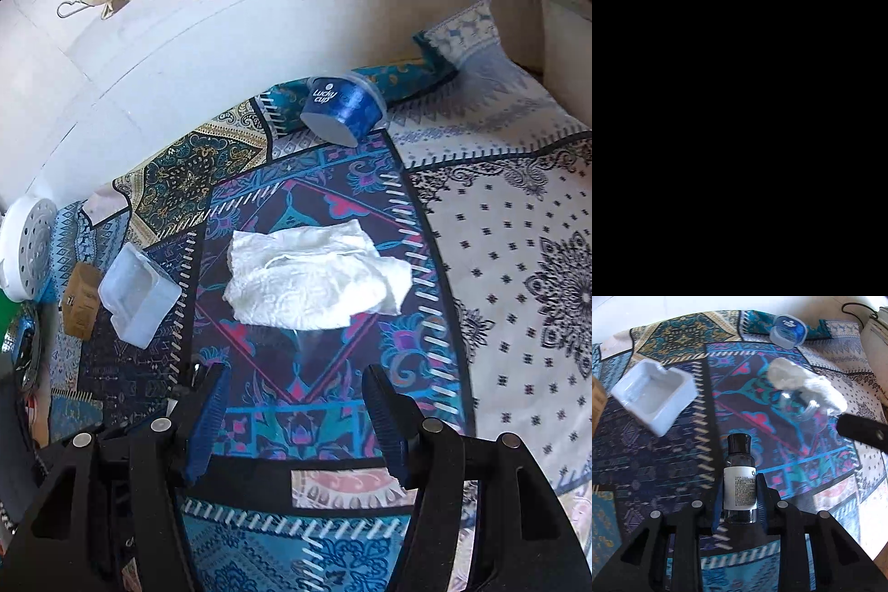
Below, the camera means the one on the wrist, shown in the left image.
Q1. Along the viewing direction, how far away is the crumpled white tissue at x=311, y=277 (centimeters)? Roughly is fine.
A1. Roughly 13 centimeters from the viewpoint.

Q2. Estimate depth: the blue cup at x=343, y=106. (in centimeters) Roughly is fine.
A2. Maybe 19 centimeters.

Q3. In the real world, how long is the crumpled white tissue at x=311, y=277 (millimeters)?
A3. Roughly 102 millimeters at its longest.

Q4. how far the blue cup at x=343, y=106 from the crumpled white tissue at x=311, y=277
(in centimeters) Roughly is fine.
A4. Just about 16 centimeters.

